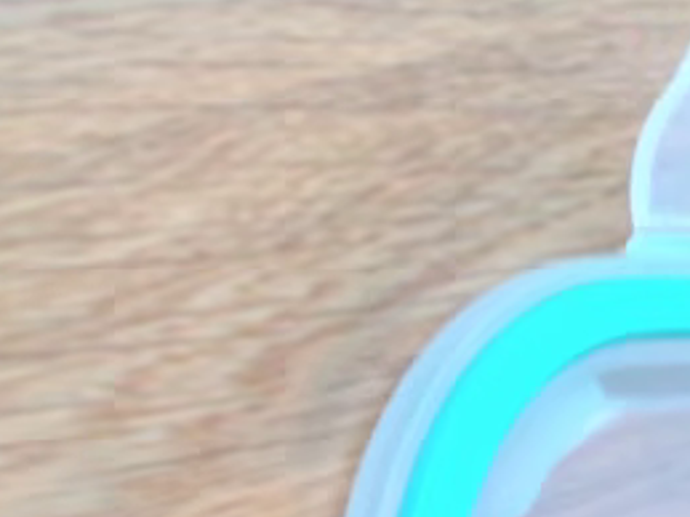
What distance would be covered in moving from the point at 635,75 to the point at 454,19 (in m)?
0.027

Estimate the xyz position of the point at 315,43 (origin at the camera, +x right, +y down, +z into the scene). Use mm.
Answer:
(-3, -21, 156)

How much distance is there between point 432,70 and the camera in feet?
0.540

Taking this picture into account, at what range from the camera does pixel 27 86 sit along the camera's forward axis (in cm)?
13.7

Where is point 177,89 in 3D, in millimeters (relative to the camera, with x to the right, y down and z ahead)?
(-15, -16, 146)

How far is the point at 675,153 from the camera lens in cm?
18.6

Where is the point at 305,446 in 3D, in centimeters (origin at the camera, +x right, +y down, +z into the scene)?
(-0.4, 1.8, 15.3)

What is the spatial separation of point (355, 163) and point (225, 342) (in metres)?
0.023

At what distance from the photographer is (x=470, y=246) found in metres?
0.166

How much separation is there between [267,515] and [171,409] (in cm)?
1.5

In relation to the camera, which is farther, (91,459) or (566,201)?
(566,201)

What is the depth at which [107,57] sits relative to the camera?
14.2 centimetres

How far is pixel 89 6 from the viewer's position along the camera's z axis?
0.141 metres

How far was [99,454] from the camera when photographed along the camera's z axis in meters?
0.140

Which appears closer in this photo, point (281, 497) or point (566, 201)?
point (281, 497)

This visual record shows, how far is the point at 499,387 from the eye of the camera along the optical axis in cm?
16.4

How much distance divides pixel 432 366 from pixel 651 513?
0.118 feet

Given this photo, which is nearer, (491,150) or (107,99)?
(107,99)

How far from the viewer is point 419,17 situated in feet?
0.537

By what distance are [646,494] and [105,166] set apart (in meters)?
0.076
